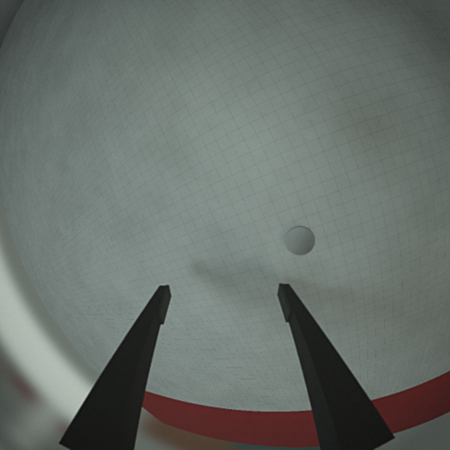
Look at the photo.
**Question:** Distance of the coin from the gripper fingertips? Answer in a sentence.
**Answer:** Measured from the fingertips, the coin is 6.3 cm away.

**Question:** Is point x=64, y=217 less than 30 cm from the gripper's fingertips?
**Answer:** yep

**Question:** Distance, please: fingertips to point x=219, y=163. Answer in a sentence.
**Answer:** The Euclidean distance from the gripper fingertips to point x=219, y=163 is 8.9 cm.

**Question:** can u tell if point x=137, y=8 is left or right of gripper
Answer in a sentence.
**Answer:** With the gripper as reference, point x=137, y=8 sits to the left.

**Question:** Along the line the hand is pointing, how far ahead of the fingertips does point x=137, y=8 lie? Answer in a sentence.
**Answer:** The axial distance from the jaws to point x=137, y=8 is 7.0 cm.

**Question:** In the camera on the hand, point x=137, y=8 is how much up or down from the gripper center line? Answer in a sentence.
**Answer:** The end-effector-frame vertical offset from the gripper line to point x=137, y=8 comes out to 24.7 cm up.

